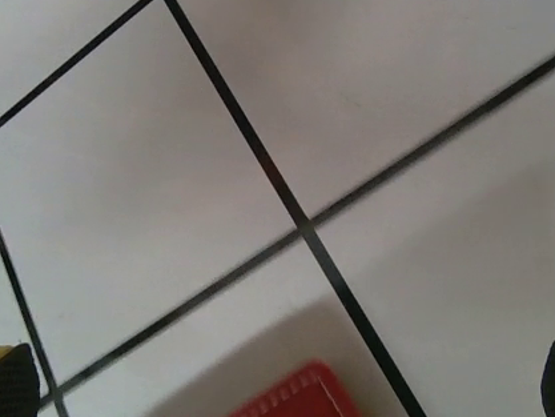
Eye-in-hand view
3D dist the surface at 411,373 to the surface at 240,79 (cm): 9.9
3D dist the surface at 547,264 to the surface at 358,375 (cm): 5.6
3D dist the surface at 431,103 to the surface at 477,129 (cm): 1.4
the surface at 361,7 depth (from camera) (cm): 15.4
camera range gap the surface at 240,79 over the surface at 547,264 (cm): 3.5
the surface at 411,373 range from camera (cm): 13.8
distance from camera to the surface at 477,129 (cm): 13.9
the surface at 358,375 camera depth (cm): 14.2
